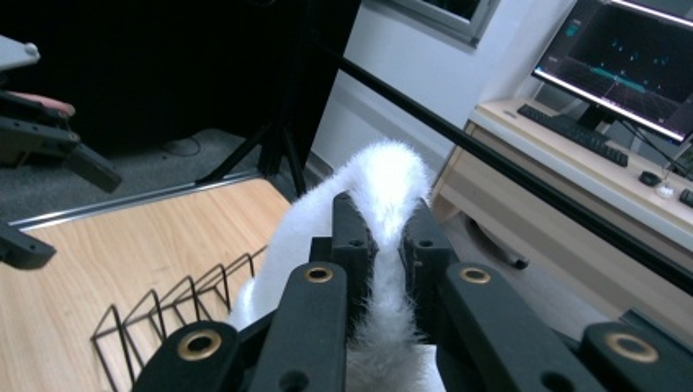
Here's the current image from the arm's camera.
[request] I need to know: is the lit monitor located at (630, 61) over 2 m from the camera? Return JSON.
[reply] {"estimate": false}
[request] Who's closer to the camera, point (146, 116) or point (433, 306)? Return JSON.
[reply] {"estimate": "point (433, 306)"}
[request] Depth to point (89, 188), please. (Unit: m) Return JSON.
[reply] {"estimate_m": 1.46}
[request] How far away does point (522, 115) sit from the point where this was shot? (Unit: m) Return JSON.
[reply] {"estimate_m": 1.39}
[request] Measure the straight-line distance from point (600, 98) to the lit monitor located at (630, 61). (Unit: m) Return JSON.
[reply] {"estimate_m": 0.15}
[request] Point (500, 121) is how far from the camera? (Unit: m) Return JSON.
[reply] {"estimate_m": 1.28}
